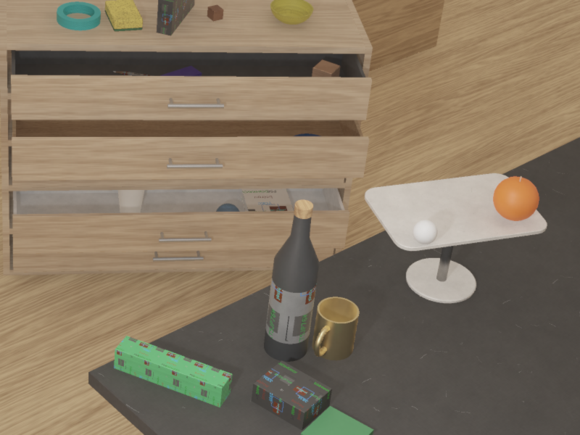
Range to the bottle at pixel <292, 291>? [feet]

7.7 ft.

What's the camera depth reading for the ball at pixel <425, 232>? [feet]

8.0 ft.

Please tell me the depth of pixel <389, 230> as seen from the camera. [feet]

8.2 ft.

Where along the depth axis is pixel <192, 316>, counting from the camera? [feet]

11.9 ft.

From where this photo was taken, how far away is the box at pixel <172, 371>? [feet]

7.6 ft.

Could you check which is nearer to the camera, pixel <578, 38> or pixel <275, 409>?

Pixel <275, 409>.

